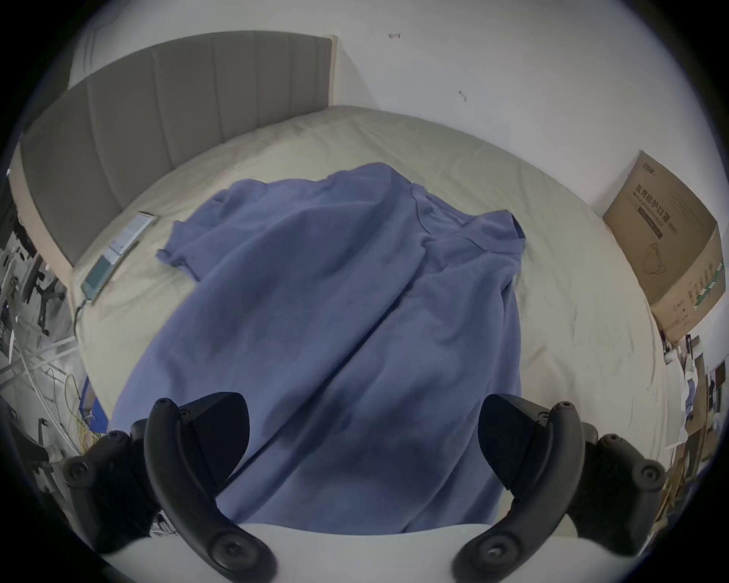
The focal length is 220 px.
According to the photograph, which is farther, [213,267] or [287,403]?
[213,267]

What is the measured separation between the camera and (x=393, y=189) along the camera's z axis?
0.788 ft

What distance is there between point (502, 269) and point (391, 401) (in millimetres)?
163

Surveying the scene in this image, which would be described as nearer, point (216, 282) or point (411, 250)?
point (216, 282)

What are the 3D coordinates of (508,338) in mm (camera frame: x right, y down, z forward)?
(125, 40, 159)

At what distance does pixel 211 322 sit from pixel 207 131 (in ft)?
1.836

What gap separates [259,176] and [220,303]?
24.7 centimetres

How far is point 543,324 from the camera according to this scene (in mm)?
176

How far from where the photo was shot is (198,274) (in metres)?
0.159

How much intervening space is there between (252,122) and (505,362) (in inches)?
31.22

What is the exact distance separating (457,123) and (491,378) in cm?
102.7

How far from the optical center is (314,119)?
0.533 m

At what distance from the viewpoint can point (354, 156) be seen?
33.9 cm

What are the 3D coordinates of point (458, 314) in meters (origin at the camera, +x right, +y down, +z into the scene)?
(0.072, 0.017, 0.157)

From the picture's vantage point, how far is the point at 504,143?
67.2 centimetres

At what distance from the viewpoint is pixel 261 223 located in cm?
18.8

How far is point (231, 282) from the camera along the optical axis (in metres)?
0.140

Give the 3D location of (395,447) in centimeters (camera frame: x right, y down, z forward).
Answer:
(1.8, 9.3, 10.7)

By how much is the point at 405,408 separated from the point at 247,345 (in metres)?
0.112

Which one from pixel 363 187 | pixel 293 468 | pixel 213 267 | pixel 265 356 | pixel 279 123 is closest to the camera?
pixel 293 468

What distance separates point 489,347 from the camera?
0.144 metres

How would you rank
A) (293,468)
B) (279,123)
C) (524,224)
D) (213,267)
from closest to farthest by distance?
(293,468) → (213,267) → (524,224) → (279,123)

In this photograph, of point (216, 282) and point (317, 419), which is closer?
point (317, 419)
